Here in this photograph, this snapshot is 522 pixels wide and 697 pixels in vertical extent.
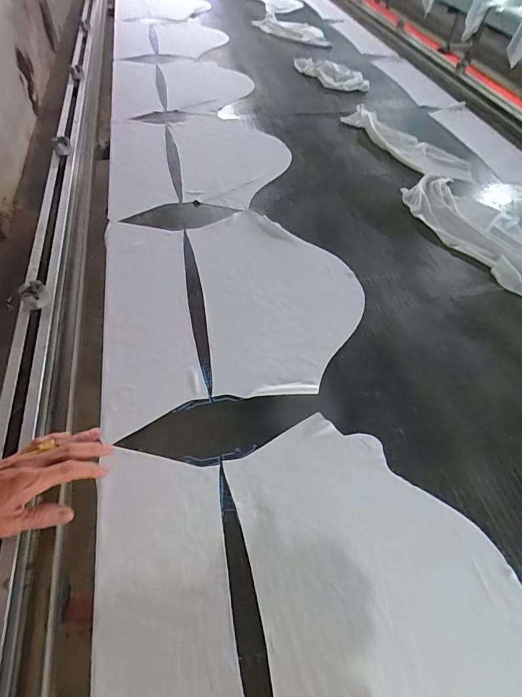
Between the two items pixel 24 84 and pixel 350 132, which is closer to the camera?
pixel 350 132

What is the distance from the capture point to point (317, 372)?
0.61 meters

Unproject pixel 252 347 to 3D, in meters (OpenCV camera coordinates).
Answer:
(-0.013, -0.002, 0.640)

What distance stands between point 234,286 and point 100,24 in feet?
3.94

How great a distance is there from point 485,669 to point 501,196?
40.79 inches

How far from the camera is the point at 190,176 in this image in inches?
45.11

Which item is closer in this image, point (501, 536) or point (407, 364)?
point (501, 536)

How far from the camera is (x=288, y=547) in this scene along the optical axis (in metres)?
0.46

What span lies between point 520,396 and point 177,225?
0.70m

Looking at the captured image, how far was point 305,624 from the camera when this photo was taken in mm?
415

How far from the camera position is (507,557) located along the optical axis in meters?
0.46

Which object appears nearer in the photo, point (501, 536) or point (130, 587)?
point (130, 587)

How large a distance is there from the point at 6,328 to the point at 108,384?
134.7 cm

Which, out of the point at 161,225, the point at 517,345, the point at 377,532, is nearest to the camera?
the point at 377,532

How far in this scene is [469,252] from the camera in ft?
2.73

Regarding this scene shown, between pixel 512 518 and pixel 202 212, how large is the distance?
0.77 meters

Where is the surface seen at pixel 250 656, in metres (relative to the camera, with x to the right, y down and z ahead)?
(-0.010, 0.302, 0.393)

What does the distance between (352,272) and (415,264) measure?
0.13 metres

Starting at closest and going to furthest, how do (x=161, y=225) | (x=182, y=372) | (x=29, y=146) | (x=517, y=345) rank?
(x=182, y=372) < (x=517, y=345) < (x=161, y=225) < (x=29, y=146)

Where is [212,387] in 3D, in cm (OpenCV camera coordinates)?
(-7.2, 5.8, 59.0)

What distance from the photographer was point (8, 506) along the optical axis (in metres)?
0.40

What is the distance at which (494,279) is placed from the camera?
77.7 cm

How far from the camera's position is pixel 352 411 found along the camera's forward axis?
56.9 centimetres
